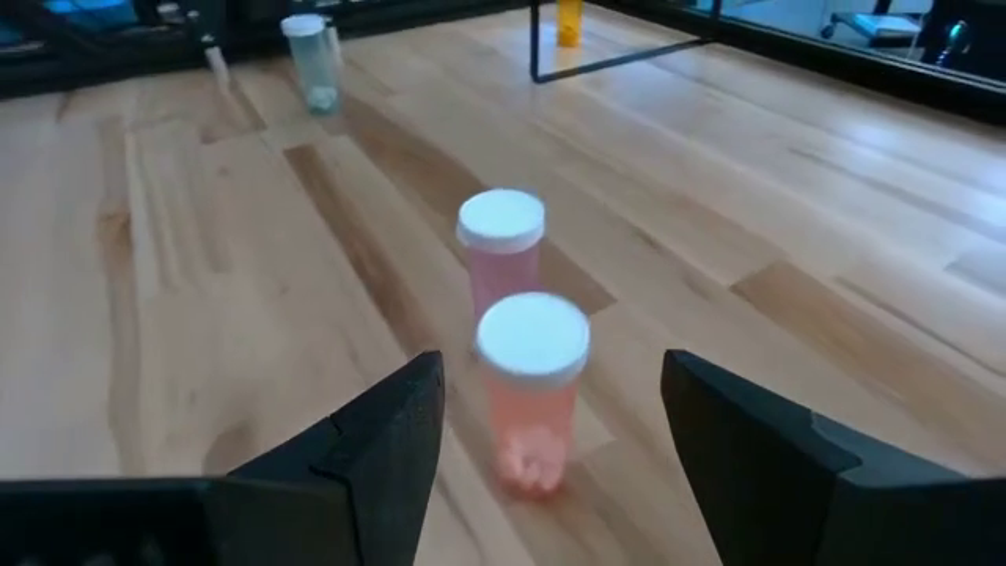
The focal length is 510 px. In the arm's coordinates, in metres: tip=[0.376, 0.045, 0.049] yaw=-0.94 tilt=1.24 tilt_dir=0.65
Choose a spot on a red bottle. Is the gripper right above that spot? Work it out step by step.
Red bottle: pixel (533, 395)
Where the gripper would land: (562, 383)
Error right in the image: about -0.007 m
Error up in the image: about 0.000 m
Image right, in the arm's axes = (cos(yaw), sin(yaw)) = (cos(-0.94), sin(-0.94)) = (0.590, -0.808)
Image up, in the arm's axes = (-sin(yaw), cos(yaw)) = (0.808, 0.590)
Move = error right * image right + error up * image up = -0.007 * (0.590, -0.808) + 0.000 * (0.808, 0.590) = (-0.004, 0.006) m
Goal = tip + move = (0.376, 0.045) + (-0.004, 0.006) = (0.372, 0.051) m
Distance to move = sqrt((-0.004)^2 + 0.006^2) = 0.007 m
Lined up (within 0.02 m)? 0.007 < 0.02, so yes
